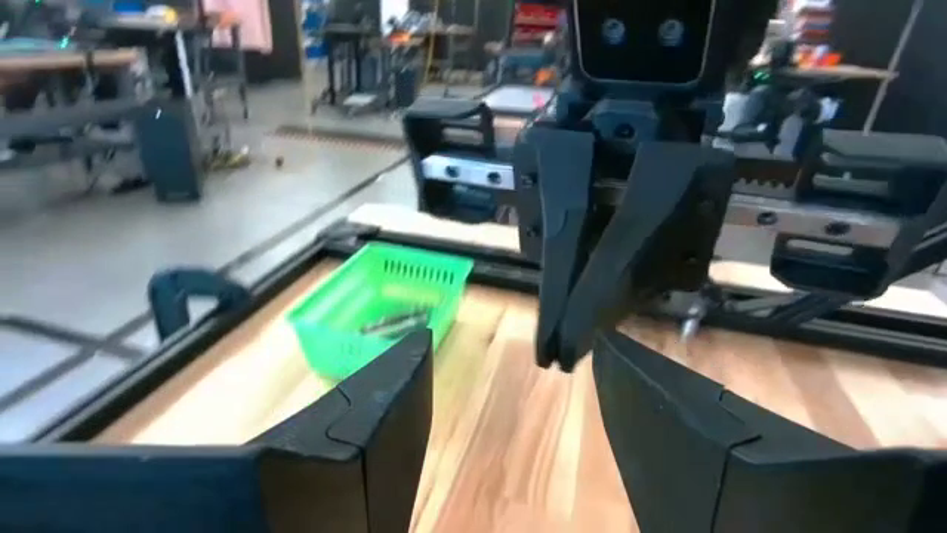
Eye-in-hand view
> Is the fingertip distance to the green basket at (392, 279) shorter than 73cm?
yes
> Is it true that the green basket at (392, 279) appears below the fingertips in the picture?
no
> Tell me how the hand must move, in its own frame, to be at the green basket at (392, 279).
left 9.8cm, down 12.3cm, forward 36.8cm
